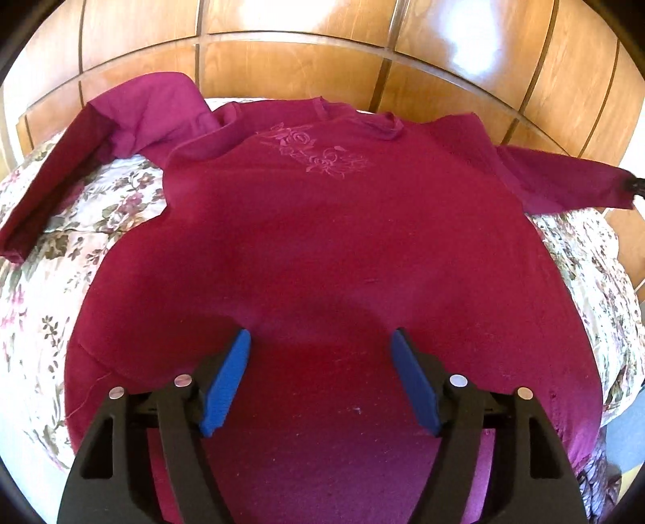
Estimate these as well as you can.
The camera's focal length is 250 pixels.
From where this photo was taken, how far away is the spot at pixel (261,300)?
13.1 centimeters
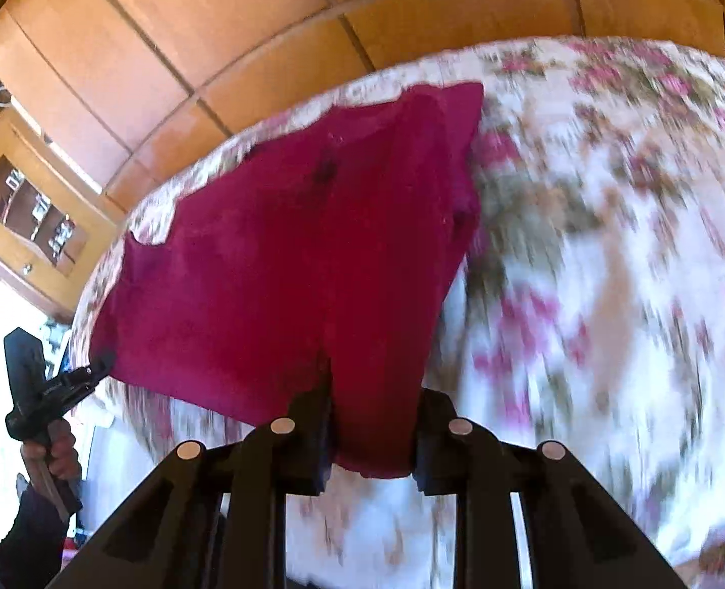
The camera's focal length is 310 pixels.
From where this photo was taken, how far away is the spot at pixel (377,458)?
8.8 centimeters
